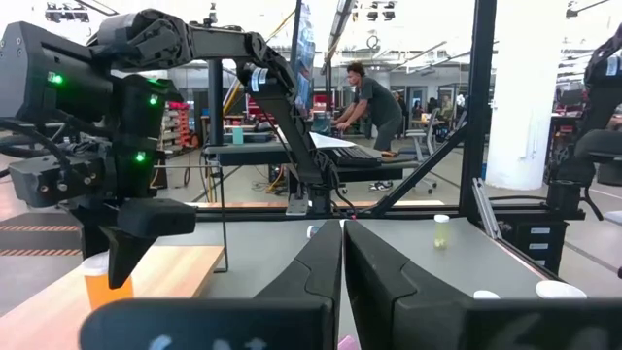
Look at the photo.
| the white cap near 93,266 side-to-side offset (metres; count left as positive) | 0.230 |
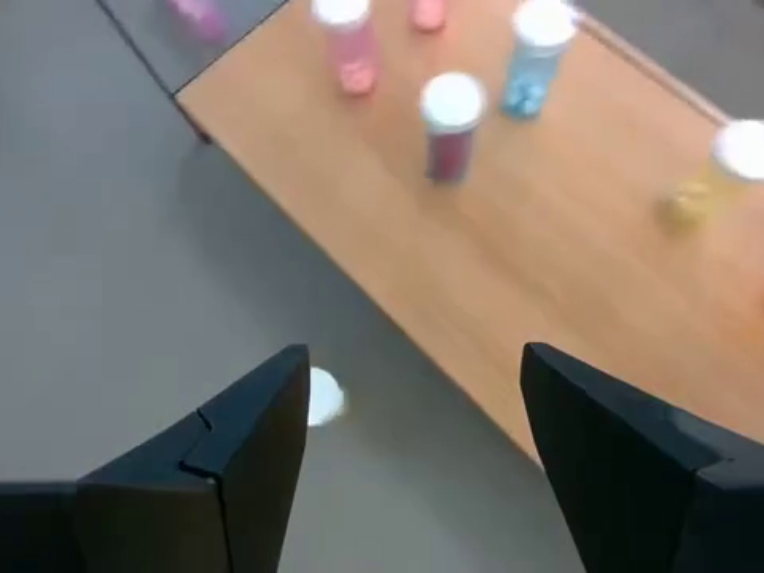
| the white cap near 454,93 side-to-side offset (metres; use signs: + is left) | -0.022 |
